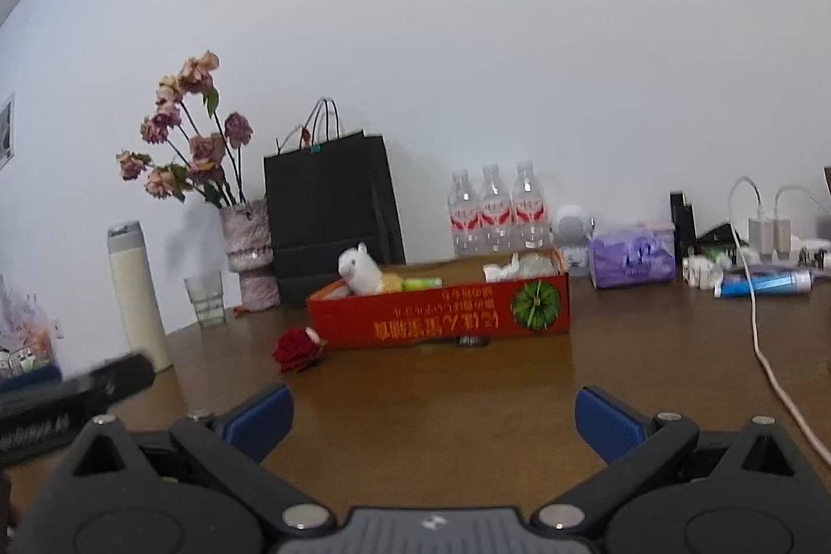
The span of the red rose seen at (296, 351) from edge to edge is six centimetres.
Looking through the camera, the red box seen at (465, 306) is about fifty centimetres away.
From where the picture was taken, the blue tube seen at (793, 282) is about forty-three centimetres away.
